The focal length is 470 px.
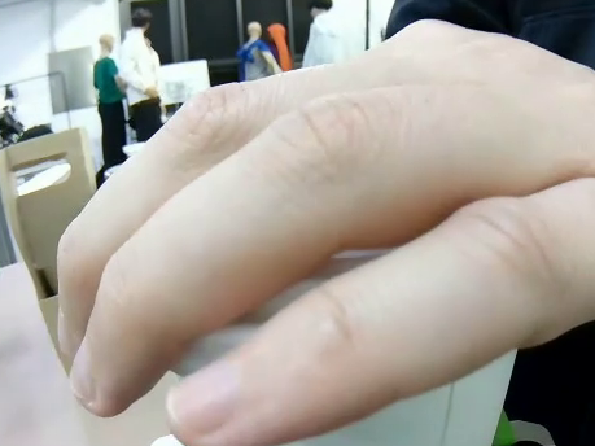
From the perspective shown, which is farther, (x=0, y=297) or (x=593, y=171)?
(x=0, y=297)

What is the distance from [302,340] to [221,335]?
0.018 metres

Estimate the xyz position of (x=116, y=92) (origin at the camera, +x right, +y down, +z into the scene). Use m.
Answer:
(-1.709, -1.244, 4.122)

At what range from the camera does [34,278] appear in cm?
42.7

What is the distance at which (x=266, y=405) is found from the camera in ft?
0.195

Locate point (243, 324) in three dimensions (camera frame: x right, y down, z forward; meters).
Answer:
(-0.009, 0.016, 0.072)

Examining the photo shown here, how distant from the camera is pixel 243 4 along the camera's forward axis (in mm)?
5948

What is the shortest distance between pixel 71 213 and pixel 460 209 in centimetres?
47.4

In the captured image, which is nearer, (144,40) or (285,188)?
(285,188)

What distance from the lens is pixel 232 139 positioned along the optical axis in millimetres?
84

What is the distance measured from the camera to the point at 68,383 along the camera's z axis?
40.6cm

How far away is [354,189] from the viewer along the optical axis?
2.60 inches

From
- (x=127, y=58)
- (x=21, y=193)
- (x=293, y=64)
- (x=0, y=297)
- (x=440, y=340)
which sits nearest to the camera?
(x=440, y=340)

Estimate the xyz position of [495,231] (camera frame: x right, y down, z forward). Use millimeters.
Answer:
(26, 1, 59)

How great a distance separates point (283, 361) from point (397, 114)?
0.039 meters

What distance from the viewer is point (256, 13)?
6063mm

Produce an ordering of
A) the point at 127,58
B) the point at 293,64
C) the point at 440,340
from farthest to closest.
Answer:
the point at 293,64 → the point at 127,58 → the point at 440,340

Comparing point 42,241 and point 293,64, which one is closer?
point 42,241

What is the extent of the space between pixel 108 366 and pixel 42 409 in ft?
1.270

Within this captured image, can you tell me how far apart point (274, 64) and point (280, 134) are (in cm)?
550.8

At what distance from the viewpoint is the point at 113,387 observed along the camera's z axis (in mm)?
75

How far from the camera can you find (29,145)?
0.417 m

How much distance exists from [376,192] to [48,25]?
20.640 ft
